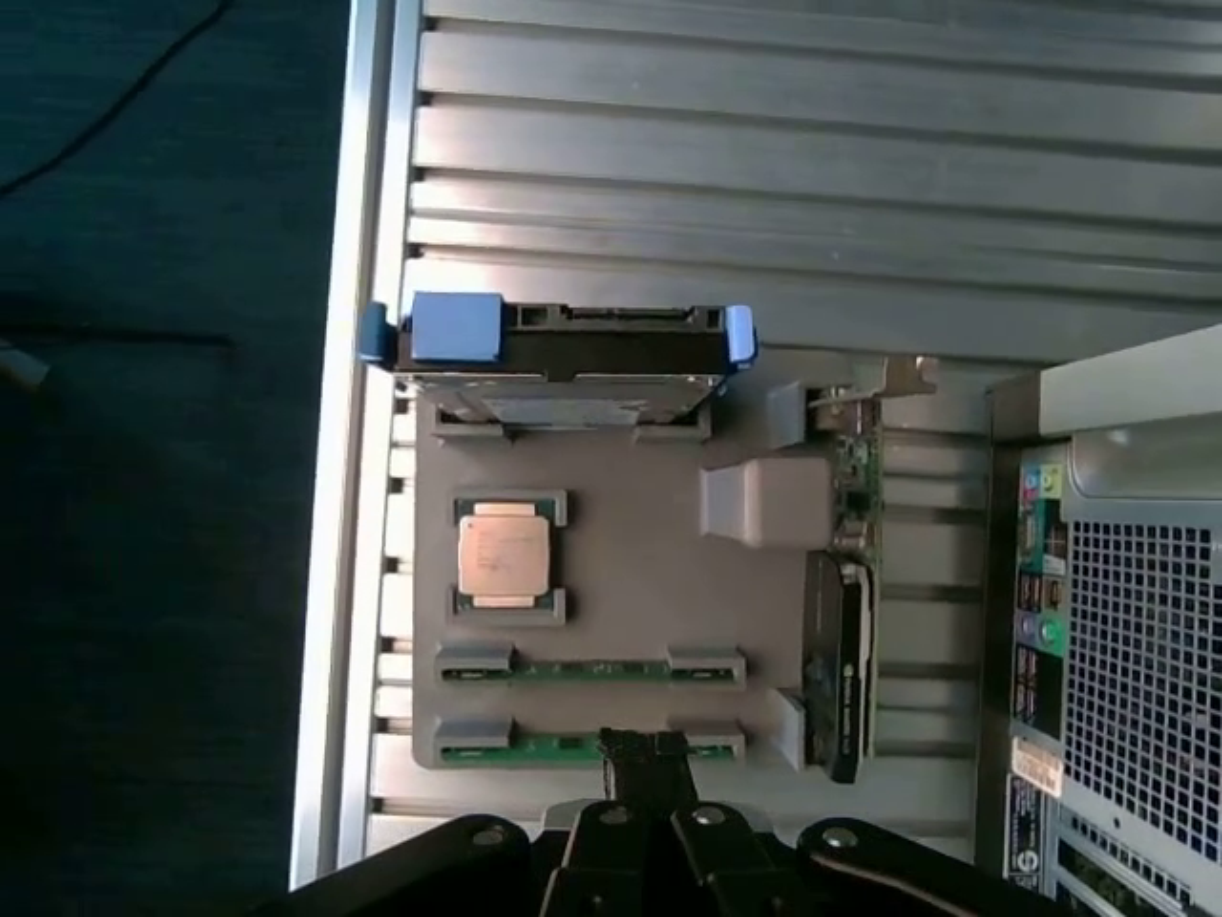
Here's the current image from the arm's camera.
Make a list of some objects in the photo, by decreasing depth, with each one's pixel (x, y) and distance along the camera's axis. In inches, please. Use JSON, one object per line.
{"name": "gray plastic tray", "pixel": [640, 577], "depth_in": 14.7}
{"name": "green RAM module", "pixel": [602, 669], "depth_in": 14.2}
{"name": "CPU processor", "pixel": [505, 541], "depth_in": 14.1}
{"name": "green RAM module", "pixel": [535, 747], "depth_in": 13.9}

